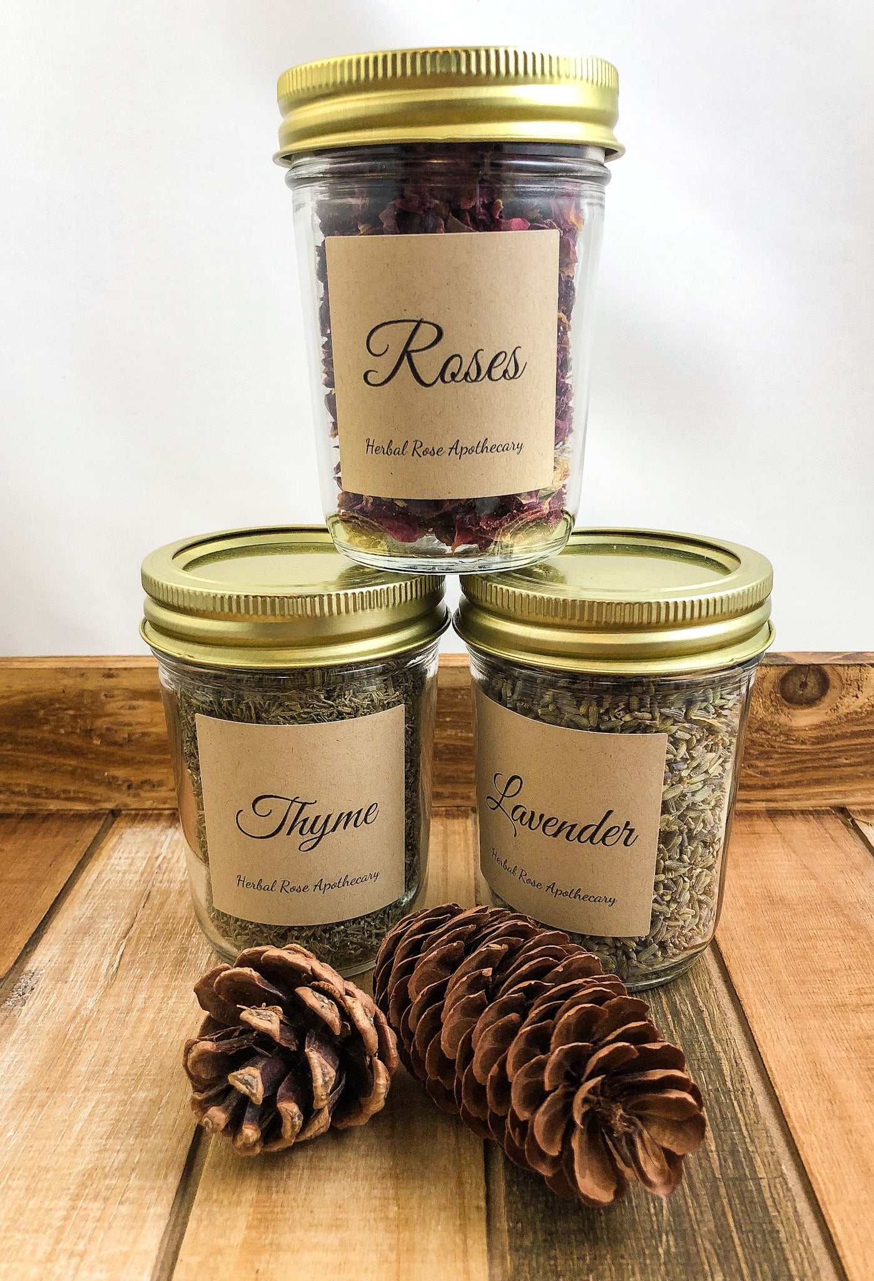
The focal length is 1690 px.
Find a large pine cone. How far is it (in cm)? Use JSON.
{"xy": [540, 1049], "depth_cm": 33.6}
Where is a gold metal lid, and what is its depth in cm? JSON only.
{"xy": [447, 99], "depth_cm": 34.0}
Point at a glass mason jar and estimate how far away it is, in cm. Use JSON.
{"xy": [450, 295], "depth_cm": 35.4}
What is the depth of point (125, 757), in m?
0.49
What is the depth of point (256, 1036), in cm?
34.4
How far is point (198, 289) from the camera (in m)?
0.51
